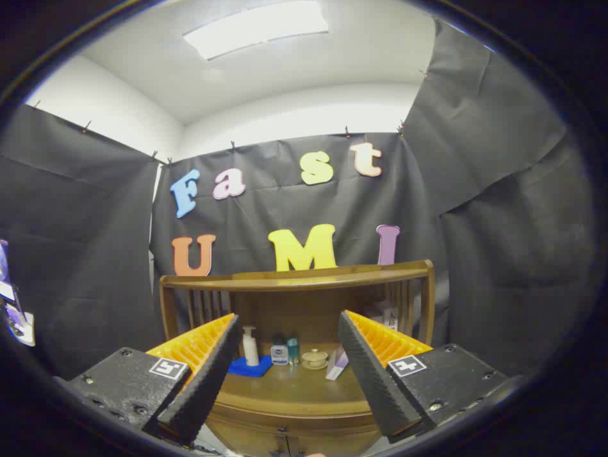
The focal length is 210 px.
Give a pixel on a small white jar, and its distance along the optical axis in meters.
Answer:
[279,353], 0.561 meters

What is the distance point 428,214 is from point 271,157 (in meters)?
1.012

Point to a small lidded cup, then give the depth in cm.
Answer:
[314,359], 51.7 cm

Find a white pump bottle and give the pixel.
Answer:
[251,346]

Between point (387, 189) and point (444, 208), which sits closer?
point (444, 208)

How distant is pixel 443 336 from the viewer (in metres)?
0.744

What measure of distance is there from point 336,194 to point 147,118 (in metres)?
2.427

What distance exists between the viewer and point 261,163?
122.0 centimetres

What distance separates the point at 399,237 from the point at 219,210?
1.037 metres

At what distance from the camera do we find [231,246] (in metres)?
1.087

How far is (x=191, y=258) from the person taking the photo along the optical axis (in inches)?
42.52

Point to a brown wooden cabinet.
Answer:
[295,441]

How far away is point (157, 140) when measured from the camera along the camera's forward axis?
1769 millimetres

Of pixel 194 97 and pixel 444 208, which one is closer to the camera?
pixel 444 208

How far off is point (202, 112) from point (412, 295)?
3.017m

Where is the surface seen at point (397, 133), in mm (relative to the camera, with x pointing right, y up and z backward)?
(655, 739, -1164)

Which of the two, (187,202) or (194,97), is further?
(194,97)

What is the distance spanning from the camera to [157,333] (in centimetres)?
86.4

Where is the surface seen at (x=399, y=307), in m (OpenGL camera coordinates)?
(0.241, -0.221, -0.436)

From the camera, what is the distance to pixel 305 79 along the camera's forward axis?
175.8 centimetres

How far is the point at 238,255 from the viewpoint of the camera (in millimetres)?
1074
